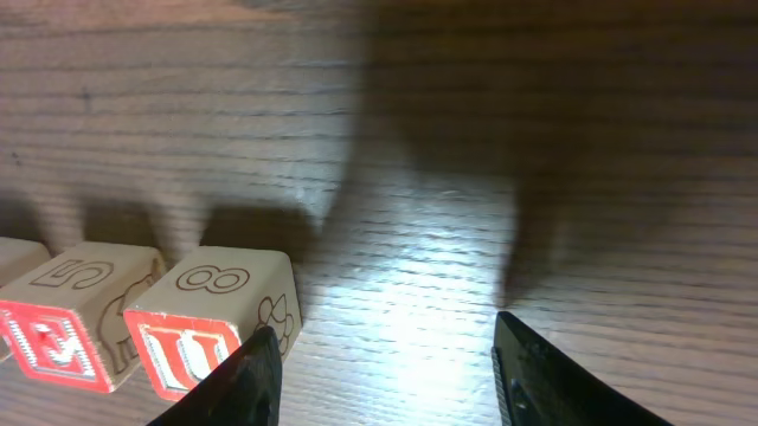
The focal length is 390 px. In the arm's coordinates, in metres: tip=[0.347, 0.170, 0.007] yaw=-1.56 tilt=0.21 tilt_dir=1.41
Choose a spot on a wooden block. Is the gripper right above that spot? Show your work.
Wooden block: at (225, 295)
Spot straight below the gripper: (387, 309)
Error right in the image ~ -0.038 m
Error up in the image ~ 0.012 m
Image right, in the arm's axes = (cos(yaw), sin(yaw)) = (cos(-1.56), sin(-1.56)) = (0.011, -1.000)
Image up, in the arm's axes = (-sin(yaw), cos(yaw)) = (1.000, 0.011)
Move = error right * image right + error up * image up = -0.038 * (0.011, -1.000) + 0.012 * (1.000, 0.011) = (0.012, 0.038) m
Target = tip + move = (0.347, 0.170) + (0.012, 0.038) = (0.359, 0.208) m
Distance to move = sqrt(0.012**2 + 0.038**2) = 0.040 m
Lined up (within 0.02 m)? 0.040 >= 0.02, so no
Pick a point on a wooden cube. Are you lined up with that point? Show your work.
Wooden cube: at (25, 255)
Spot straight below the gripper: (387, 309)
Error right in the image ~ -0.119 m
Error up in the image ~ 0.007 m
Image right, in the arm's axes = (cos(yaw), sin(yaw)) = (cos(-1.56), sin(-1.56)) = (0.011, -1.000)
Image up, in the arm's axes = (-sin(yaw), cos(yaw)) = (1.000, 0.011)
Move = error right * image right + error up * image up = -0.119 * (0.011, -1.000) + 0.007 * (1.000, 0.011) = (0.006, 0.119) m
Target = tip + move = (0.347, 0.170) + (0.006, 0.119) = (0.353, 0.289) m
Distance to move = sqrt(0.006**2 + 0.119**2) = 0.119 m
Lined up (within 0.02 m)? 0.119 >= 0.02, so no
